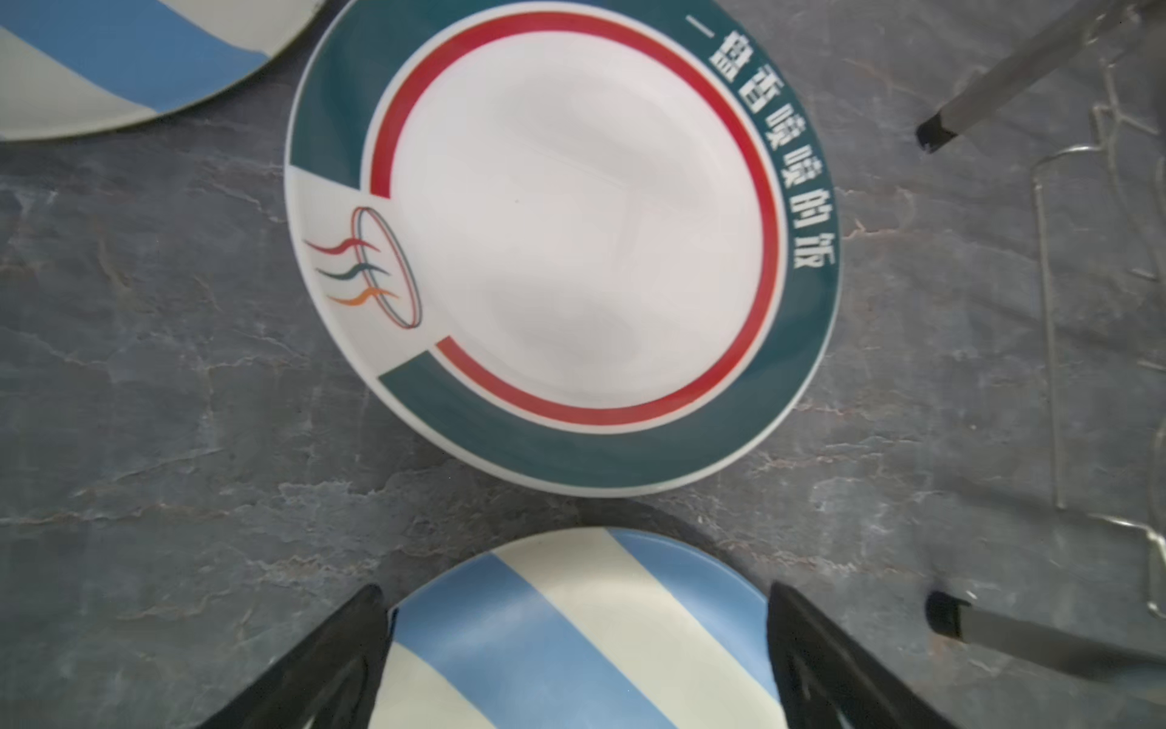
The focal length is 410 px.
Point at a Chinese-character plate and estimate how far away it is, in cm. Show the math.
Pixel: (560, 193)
Edges: (294, 247), (837, 247)
Size in pixels = 837 - 294 = 543 px
True size ≈ 19.3 cm
Depth = focal length × true size / size in pixels = 410 × 19.3 / 543 = 14.6 cm
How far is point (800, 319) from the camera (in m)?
0.162
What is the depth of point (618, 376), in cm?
15.2
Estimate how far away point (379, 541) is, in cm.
13.1
